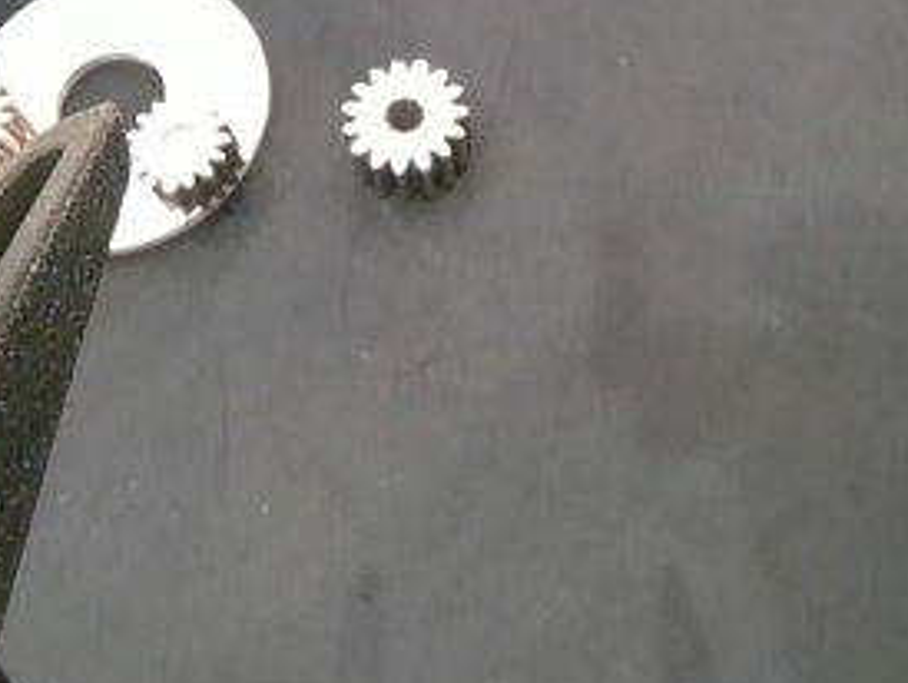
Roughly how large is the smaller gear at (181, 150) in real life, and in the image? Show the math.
Actual size ≈ 5.0 cm
Endpoints: (144, 113), (226, 195)
Apparent size = √((226 − 144)² + (195 − 113)²) = 116 px
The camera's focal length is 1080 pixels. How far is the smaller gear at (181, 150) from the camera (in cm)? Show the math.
Depth = focal length × actual size / apparent size = 1080 × 5.0 / 116 = 46.6 cm
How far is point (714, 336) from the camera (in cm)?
41.8
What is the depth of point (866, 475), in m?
0.392
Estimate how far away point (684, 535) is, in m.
0.389
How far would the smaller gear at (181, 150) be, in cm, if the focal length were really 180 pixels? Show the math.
Depth = focal length × actual size / apparent size = 180 × 5.0 / 116 = 7.8 cm
